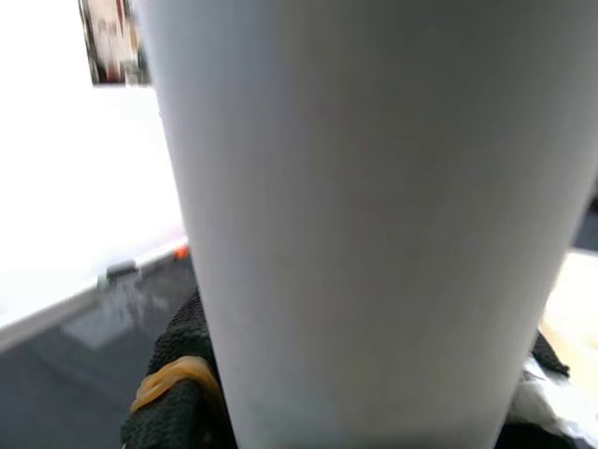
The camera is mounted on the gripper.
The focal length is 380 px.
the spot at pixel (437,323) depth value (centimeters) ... 4.7
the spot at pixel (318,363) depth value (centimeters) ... 5.2
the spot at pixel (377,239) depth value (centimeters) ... 4.2
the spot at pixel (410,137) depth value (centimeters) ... 3.7
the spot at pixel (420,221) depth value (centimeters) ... 4.1
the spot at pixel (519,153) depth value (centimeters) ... 3.9
